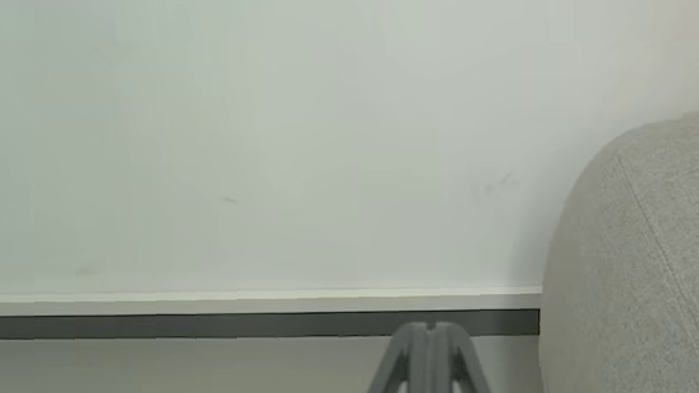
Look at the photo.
Camera distance of the surface at (481, 122), in m? Answer in a sentence.
The surface at (481, 122) is at a depth of 0.631 m.

Does the gap between the lens and the surface at (319, 292) exceed 0.44 m? Return a boolean.
true

depth of the surface at (271, 71)
Give it in m. Answer in a sentence.
The depth of the surface at (271, 71) is 0.642 m.

How far does the camera sit from the surface at (245, 351), in m? Answer in a sentence.
The estimated depth of the surface at (245, 351) from the camera is 0.789 m.

What's the z-distance of the surface at (390, 28) from the camera, in m? Answer in a sentence.
The depth at the surface at (390, 28) is 0.604 m.

